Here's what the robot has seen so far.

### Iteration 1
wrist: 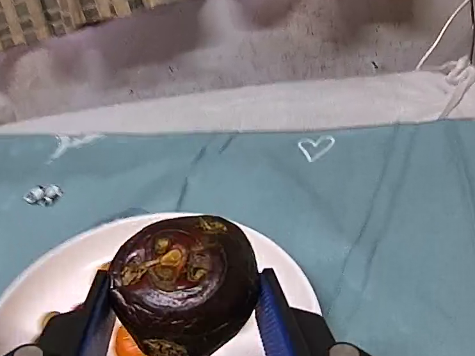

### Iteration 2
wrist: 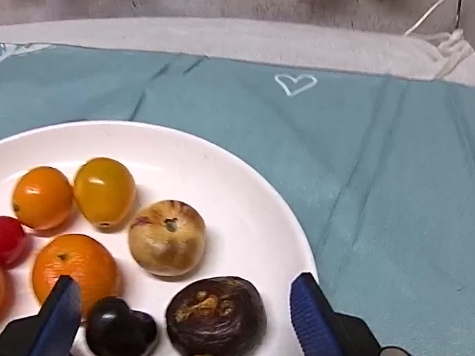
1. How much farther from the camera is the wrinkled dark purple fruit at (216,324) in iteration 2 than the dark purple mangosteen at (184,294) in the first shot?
2.2in
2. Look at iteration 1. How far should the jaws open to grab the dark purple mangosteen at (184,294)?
about 1.7in
